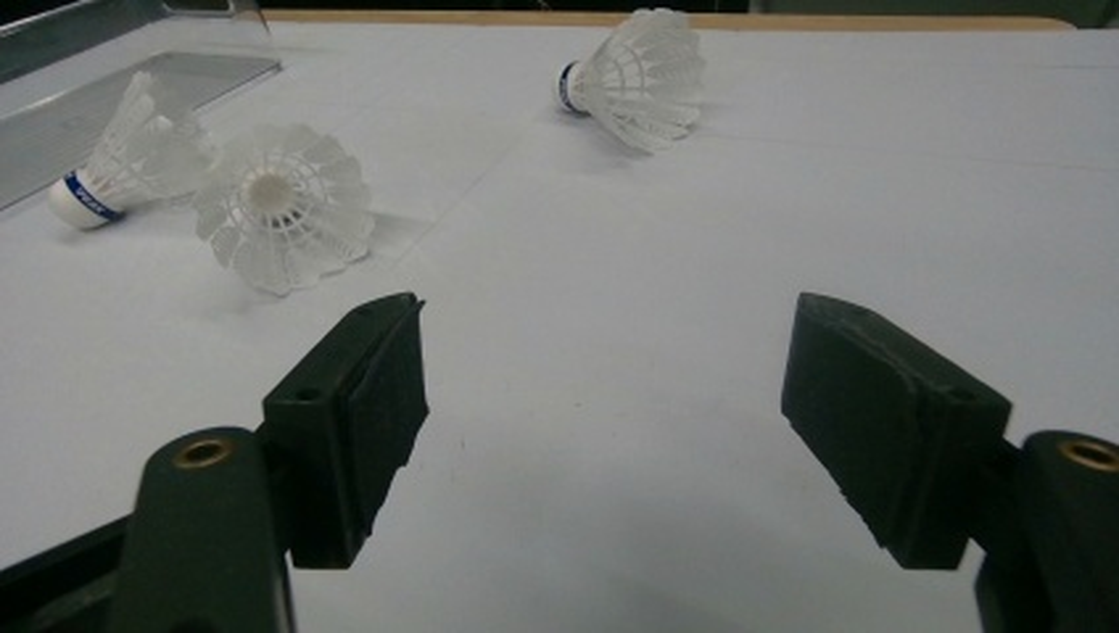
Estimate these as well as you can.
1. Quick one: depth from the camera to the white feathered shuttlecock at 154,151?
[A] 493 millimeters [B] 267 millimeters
[B] 267 millimeters
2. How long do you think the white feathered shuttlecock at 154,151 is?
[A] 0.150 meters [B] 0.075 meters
[B] 0.075 meters
